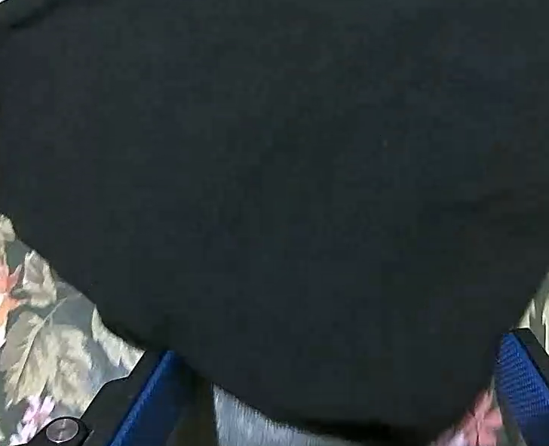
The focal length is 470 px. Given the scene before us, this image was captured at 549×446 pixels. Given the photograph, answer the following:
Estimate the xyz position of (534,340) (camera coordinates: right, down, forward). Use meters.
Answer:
(0.064, 0.030, 0.101)

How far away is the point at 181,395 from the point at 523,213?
111 mm

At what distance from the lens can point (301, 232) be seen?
13.3cm

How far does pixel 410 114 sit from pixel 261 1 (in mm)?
75

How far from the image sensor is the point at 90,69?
0.172 metres

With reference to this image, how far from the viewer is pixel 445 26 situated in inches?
5.88

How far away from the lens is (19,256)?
0.515ft

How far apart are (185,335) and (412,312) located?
64 millimetres

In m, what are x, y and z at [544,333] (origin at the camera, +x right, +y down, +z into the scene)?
(0.083, 0.035, 0.125)

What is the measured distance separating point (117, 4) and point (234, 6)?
0.057m

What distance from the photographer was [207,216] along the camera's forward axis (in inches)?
5.49

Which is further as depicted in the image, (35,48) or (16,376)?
(35,48)

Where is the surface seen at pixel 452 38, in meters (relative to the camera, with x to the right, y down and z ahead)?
(0.061, -0.066, 0.147)

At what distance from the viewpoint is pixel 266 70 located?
15.3 cm

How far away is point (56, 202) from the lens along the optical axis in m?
0.155

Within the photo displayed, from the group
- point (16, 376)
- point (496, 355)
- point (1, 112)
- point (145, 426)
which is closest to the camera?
point (145, 426)

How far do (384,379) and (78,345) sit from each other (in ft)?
0.313

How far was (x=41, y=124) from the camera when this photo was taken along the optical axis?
169 millimetres

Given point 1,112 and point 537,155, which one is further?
point 1,112

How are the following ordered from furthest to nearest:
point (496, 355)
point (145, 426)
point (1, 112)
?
point (1, 112)
point (496, 355)
point (145, 426)

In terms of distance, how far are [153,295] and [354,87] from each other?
3.55 inches

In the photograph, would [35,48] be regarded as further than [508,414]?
Yes

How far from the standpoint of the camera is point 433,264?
0.409ft
